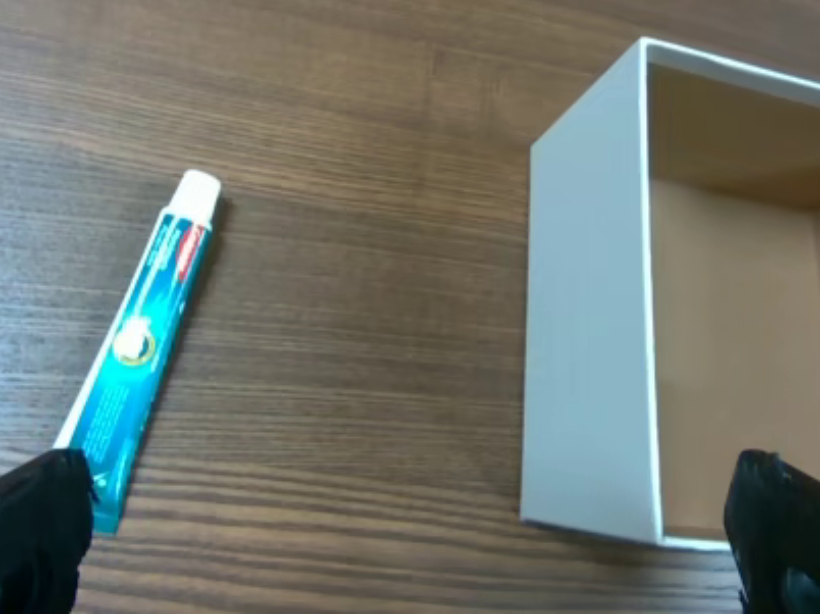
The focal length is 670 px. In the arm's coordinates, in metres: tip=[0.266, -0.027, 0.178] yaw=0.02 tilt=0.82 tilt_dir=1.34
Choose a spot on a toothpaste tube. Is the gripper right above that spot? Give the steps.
Toothpaste tube: at (100, 431)
Where the gripper would land: (289, 477)
Error right in the picture: about -0.073 m
Error up in the picture: about 0.015 m
Picture right, in the arm's axes = (cos(yaw), sin(yaw)) = (cos(0.02), sin(0.02)) = (1.000, 0.020)
Picture up, in the arm's axes = (-sin(yaw), cos(yaw)) = (-0.020, 1.000)
Move = error right * picture right + error up * picture up = -0.073 * (1.000, 0.020) + 0.015 * (-0.020, 1.000) = (-0.073, 0.014) m
New position = tip + move = (0.266, -0.027) + (-0.073, 0.014) = (0.193, -0.013) m
Distance to move = sqrt((-0.073)^2 + 0.014^2) = 0.074 m
Lined up (within 0.02 m)? 0.074 >= 0.02, so no
